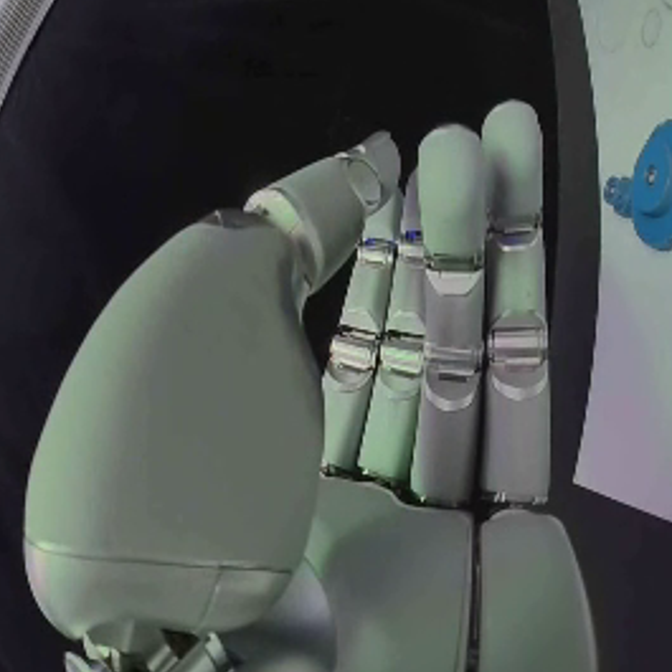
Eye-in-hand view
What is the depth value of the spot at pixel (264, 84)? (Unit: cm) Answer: 60.4 cm from the camera.
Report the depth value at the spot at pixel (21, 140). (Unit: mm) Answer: Approximately 646 mm.
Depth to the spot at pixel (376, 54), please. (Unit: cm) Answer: The camera is 59.0 cm from the spot at pixel (376, 54).
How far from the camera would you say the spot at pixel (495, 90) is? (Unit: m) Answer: The camera is 0.562 m from the spot at pixel (495, 90).
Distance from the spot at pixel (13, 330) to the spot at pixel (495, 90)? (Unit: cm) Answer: About 119.2 cm.
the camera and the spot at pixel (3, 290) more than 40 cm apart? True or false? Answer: True.
